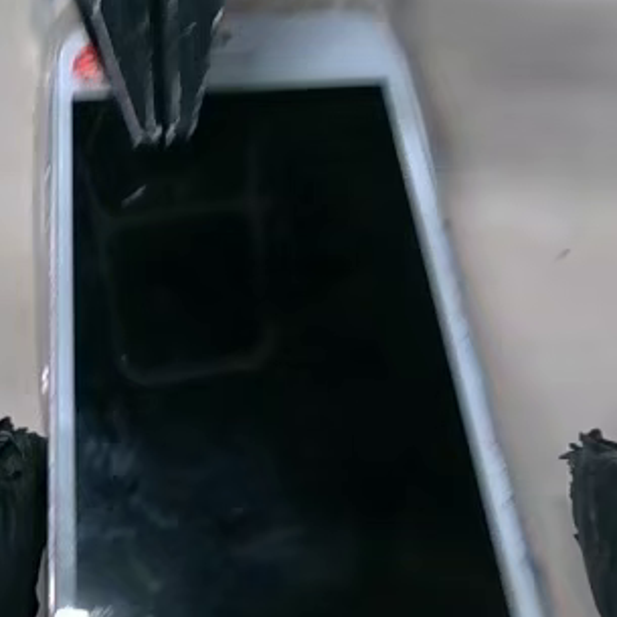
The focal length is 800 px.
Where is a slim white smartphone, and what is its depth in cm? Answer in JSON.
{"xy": [274, 452], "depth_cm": 9.9}
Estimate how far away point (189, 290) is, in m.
0.106
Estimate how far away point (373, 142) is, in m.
0.117
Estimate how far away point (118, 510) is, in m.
0.095
